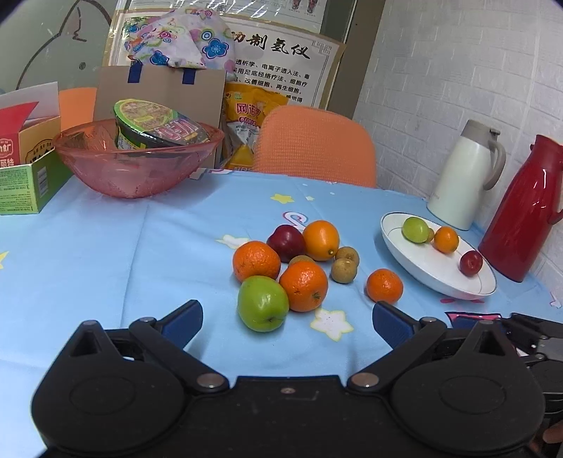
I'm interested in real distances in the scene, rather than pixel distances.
### How far are pixel (372, 333) and pixel (147, 278) from each other?
20.2 centimetres

### Estimate the camera's range to pixel (304, 126).
61.5 centimetres

### Where along the depth axis is pixel (270, 183), counting from the camera?
46.6 centimetres

